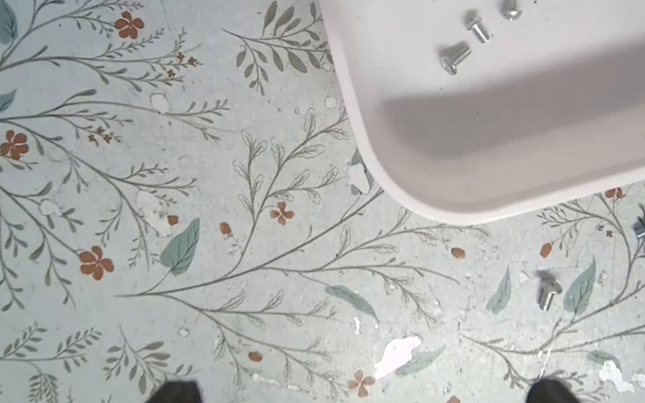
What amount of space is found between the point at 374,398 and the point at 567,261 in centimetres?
13.3

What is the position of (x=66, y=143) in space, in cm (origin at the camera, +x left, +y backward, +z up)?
(14.1, -29.0, 3.2)

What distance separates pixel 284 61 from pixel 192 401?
0.651 ft

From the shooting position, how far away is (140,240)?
29.8 centimetres

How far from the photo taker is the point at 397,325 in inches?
11.46

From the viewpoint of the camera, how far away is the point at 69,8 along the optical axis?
0.902ft

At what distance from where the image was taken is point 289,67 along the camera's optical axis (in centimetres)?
26.9

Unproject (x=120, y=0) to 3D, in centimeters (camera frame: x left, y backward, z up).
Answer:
(10.9, -27.1, 10.4)

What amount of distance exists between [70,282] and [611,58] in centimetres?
32.3

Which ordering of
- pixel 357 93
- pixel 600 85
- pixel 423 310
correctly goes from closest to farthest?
pixel 357 93, pixel 600 85, pixel 423 310

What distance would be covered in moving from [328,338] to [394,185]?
0.12 meters

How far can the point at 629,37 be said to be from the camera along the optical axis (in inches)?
9.38

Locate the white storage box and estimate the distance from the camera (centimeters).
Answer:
[501,163], 25.9 centimeters

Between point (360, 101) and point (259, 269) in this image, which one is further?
point (259, 269)

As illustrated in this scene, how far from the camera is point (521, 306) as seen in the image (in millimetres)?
280

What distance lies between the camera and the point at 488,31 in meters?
0.25

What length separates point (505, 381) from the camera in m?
0.29

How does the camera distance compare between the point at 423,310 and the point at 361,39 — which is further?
the point at 423,310
